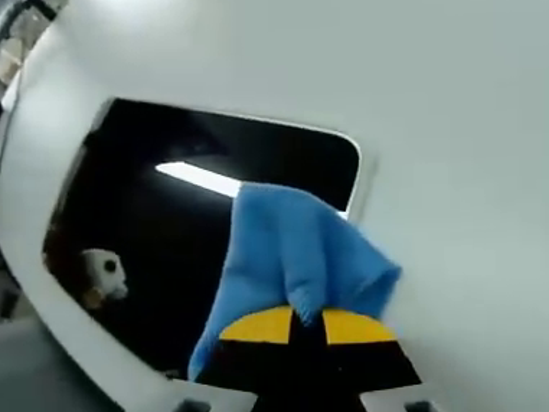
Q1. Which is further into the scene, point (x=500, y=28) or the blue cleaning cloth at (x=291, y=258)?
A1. Point (x=500, y=28)

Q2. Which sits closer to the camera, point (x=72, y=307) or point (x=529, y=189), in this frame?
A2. Point (x=529, y=189)

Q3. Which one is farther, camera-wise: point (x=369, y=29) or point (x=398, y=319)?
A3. Point (x=369, y=29)

